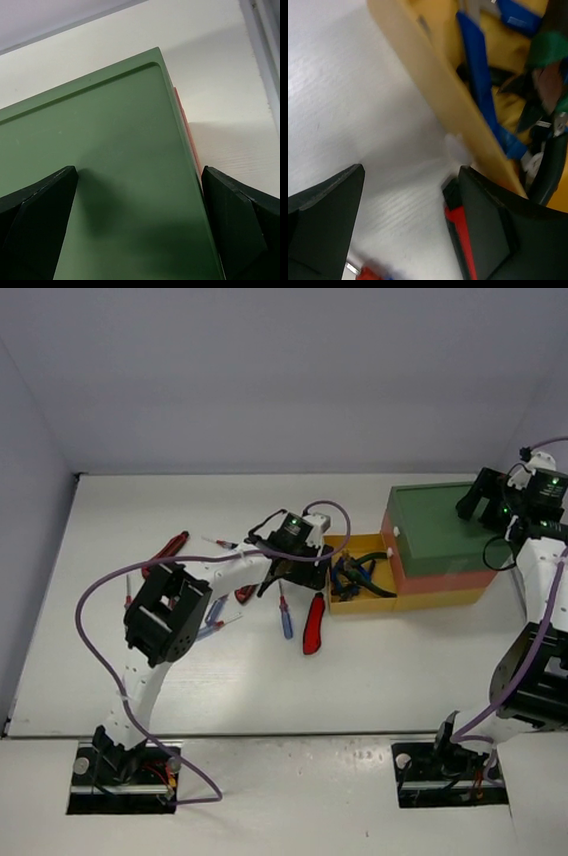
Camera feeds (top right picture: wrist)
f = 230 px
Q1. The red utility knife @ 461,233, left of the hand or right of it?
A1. For the red utility knife @ 461,233, it's right.

